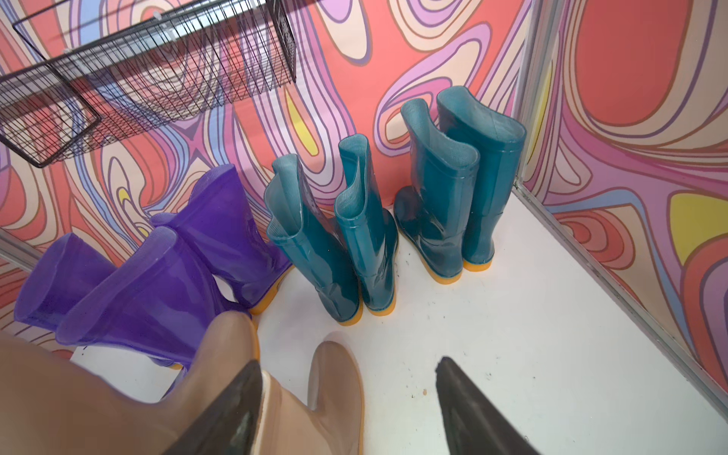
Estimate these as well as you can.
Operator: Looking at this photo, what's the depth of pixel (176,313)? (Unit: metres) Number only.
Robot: 0.355
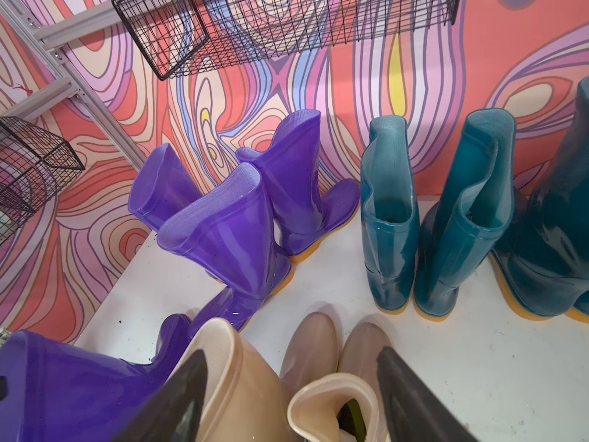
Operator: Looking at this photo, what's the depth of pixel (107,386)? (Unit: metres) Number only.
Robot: 0.285
